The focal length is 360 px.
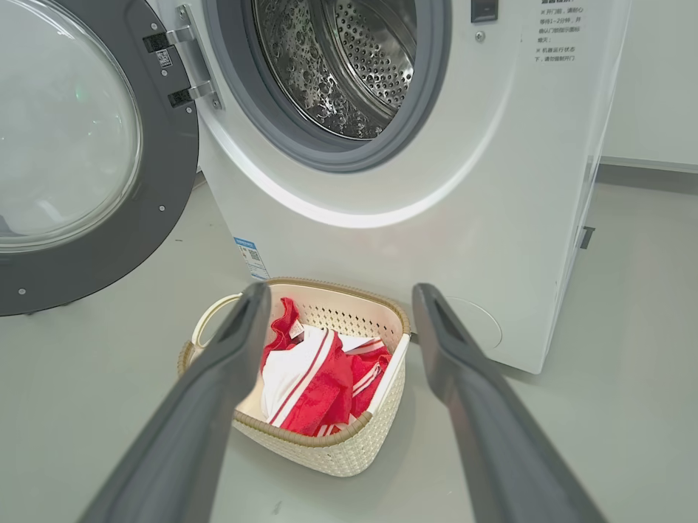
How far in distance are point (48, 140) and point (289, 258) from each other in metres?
0.388

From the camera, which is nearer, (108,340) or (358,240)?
(358,240)

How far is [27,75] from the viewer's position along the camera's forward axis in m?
0.348

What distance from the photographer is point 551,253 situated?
37.8 cm

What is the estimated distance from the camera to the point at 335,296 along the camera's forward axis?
55.6 cm

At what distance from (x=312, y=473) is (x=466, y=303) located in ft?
0.982

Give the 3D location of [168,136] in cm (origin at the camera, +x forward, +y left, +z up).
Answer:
(47.6, 24.7, 17.1)

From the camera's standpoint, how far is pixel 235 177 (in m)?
0.584

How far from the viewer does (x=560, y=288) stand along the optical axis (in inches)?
16.05

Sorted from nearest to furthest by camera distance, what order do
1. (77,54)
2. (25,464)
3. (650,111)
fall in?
(77,54)
(25,464)
(650,111)

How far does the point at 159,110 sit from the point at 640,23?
845 mm

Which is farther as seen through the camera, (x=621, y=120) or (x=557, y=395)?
(x=621, y=120)

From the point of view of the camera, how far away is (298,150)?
50.1cm

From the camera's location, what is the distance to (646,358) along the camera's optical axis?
0.520 metres

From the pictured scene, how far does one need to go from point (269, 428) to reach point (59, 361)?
25.25 inches

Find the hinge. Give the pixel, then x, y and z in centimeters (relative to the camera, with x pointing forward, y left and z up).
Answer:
[201, 90], at (48.3, 20.4, 23.7)

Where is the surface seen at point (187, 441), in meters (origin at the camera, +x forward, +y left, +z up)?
(0.060, 0.027, -0.031)

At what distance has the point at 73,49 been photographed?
366 mm
